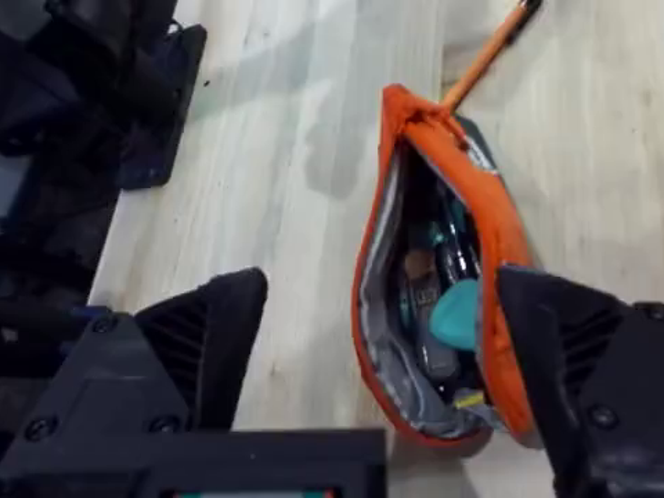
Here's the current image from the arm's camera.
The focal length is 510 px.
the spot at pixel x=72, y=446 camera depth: 107 mm
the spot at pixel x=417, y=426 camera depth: 260 mm
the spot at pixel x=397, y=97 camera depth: 298 mm
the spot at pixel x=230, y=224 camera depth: 468 mm
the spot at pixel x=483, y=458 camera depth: 296 mm
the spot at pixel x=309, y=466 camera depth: 93 mm
